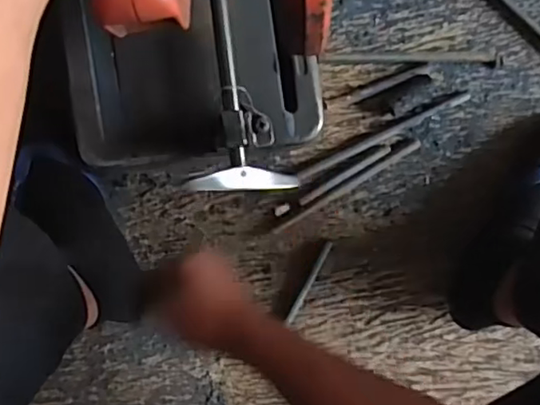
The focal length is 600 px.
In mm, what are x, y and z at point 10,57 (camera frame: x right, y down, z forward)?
(-85, -48, 196)

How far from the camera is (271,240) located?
68.3cm

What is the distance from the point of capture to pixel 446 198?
66.9cm

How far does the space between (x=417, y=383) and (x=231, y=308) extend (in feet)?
1.145

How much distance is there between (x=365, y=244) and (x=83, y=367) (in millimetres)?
351

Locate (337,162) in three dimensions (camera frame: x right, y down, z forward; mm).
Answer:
(77, -45, 681)

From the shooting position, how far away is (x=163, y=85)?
61.0 cm

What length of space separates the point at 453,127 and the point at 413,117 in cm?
4.8

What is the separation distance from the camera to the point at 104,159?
2.002 feet

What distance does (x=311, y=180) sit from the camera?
0.679 meters

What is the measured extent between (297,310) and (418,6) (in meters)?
0.371

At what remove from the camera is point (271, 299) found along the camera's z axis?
0.687 m

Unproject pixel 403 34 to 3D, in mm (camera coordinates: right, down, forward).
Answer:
(151, -190, 678)

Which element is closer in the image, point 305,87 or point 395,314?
point 305,87

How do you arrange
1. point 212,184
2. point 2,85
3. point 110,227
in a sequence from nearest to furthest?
point 2,85 < point 212,184 < point 110,227

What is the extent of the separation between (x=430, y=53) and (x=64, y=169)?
42.5 centimetres

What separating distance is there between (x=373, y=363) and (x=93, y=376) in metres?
0.323

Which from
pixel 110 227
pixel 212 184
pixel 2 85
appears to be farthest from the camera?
pixel 110 227

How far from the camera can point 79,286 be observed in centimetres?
53.2

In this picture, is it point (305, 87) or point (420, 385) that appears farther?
point (420, 385)

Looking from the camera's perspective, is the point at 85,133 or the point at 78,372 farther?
the point at 78,372

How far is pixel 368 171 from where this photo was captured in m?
0.677

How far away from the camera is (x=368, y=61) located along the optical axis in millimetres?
681
